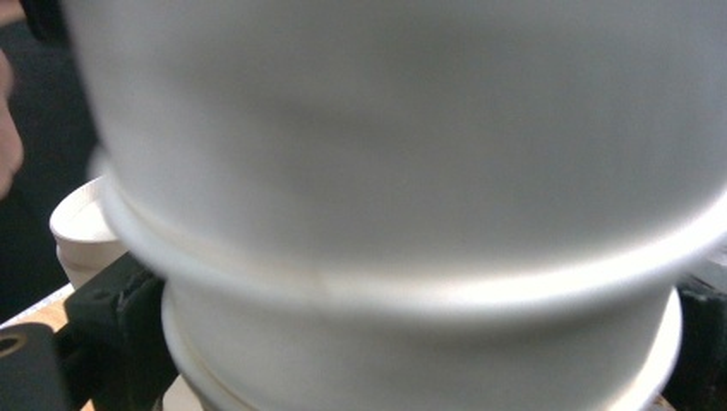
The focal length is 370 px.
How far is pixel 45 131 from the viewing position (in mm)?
931

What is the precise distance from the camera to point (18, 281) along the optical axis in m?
0.992

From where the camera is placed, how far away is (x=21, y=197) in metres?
0.944

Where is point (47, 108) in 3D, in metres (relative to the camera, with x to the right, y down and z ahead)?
(-0.785, -0.240, 0.921)

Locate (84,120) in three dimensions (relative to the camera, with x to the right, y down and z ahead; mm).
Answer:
(-737, -224, 981)

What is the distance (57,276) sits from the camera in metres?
1.044

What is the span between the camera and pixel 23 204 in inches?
37.38

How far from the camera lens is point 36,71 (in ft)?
2.903

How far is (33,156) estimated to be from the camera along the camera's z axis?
0.932 meters

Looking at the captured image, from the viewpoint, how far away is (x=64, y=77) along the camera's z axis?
923mm

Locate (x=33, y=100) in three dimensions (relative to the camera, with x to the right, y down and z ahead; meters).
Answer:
(-0.797, -0.254, 0.897)

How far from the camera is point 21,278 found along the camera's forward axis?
99.4 cm
